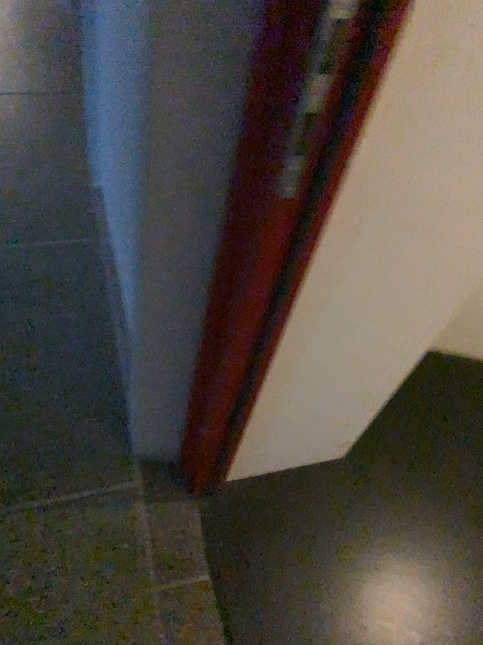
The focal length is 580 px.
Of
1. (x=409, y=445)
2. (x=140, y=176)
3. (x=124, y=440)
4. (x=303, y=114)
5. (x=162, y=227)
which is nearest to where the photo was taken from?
(x=303, y=114)

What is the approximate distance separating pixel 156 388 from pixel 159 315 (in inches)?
8.7

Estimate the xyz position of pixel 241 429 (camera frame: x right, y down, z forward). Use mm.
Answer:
(-1, 188, 1014)

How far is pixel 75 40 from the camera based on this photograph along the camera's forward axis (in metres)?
2.20

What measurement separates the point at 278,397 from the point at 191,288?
287 millimetres

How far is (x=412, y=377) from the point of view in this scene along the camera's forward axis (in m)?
1.51

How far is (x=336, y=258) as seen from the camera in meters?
0.70

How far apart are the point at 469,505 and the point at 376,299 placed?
80 centimetres

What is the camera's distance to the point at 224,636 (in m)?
1.12

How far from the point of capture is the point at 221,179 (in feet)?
2.07

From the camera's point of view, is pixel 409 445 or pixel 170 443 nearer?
pixel 170 443

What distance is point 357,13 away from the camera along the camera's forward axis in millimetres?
460

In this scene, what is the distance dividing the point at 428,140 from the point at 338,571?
952 mm

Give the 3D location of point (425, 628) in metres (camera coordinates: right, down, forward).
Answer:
(0.38, 0.63, 1.18)

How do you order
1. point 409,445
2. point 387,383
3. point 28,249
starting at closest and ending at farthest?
point 387,383, point 409,445, point 28,249

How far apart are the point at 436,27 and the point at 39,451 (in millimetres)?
1123

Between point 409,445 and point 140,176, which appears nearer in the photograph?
point 140,176

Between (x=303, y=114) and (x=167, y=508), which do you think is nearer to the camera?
(x=303, y=114)

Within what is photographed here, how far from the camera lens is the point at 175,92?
0.59 meters

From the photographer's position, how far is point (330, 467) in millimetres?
1346

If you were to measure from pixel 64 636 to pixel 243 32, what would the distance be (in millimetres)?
1060

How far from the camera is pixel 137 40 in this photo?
100 cm

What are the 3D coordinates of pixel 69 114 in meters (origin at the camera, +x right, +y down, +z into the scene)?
(-0.58, -0.70, 1.95)
